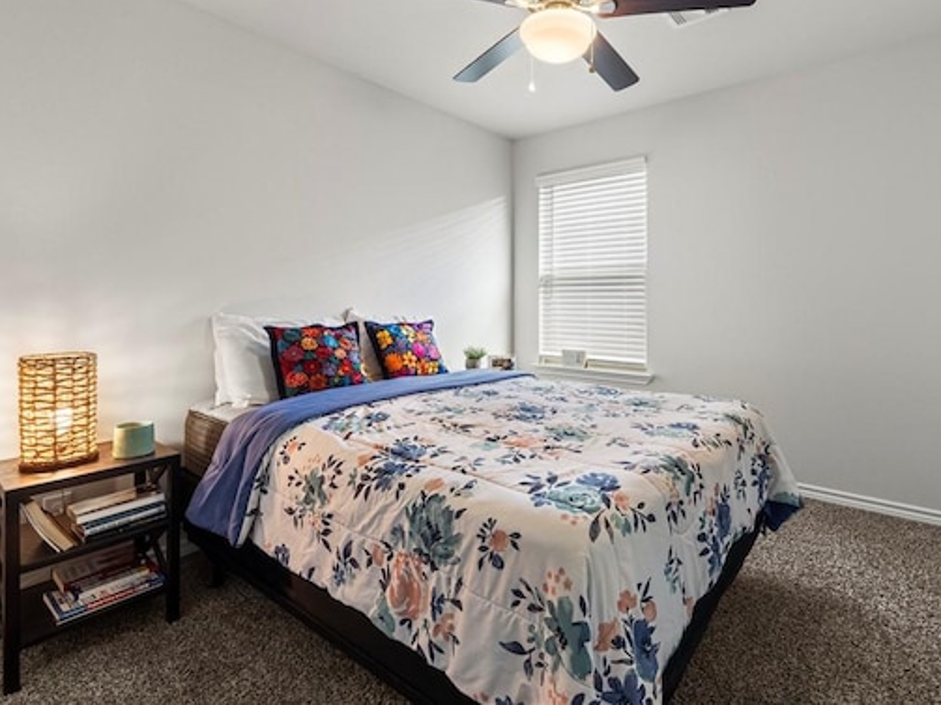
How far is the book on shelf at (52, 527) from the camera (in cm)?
179.0
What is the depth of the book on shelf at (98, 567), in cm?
199.3
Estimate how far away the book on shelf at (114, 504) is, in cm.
185.7
